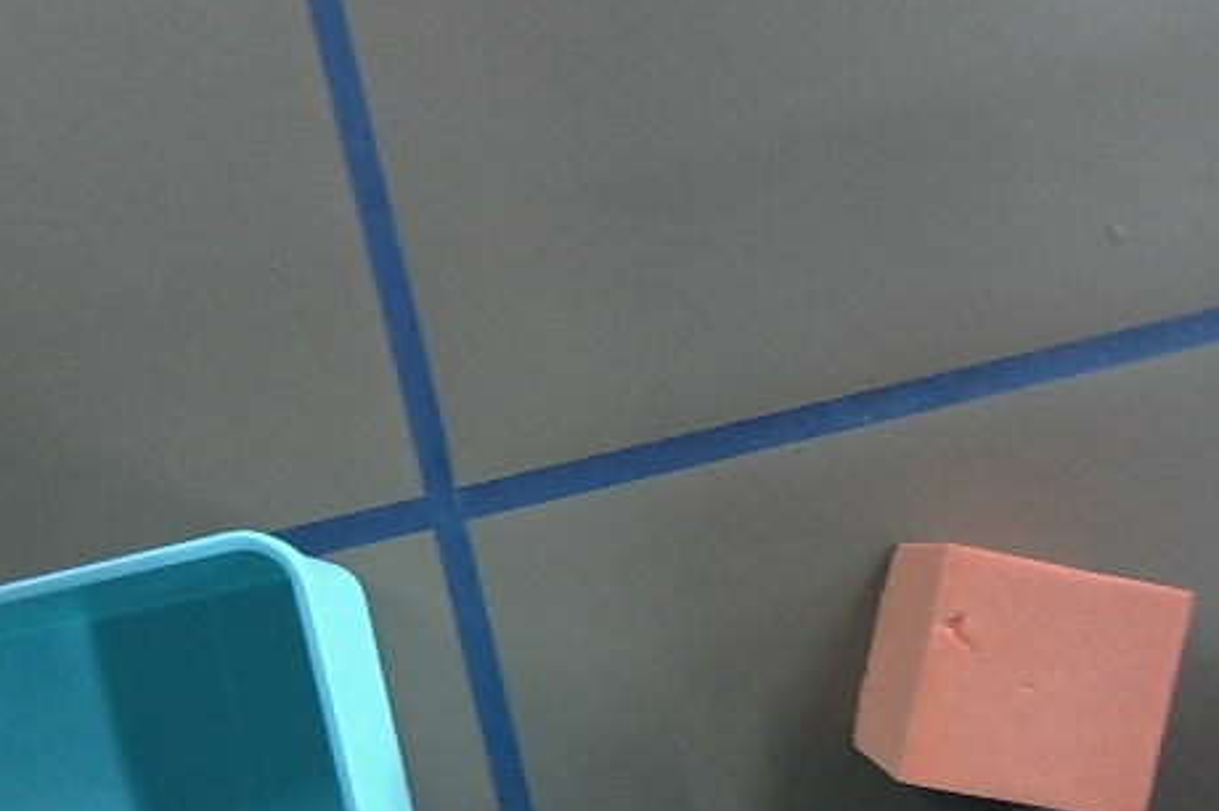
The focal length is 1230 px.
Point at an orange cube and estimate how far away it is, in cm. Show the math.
Position in the image: (1021, 677)
Edge pixels: (871, 651), (1167, 710)
Size in pixels = √((1167 − 871)² + (710 − 651)²) = 302 px
Actual size ≈ 7.8 cm
Depth = focal length × actual size / size in pixels = 1230 × 7.8 / 302 = 31.8 cm
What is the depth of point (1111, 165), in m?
0.358
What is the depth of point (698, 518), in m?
0.364
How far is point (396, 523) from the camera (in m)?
0.363
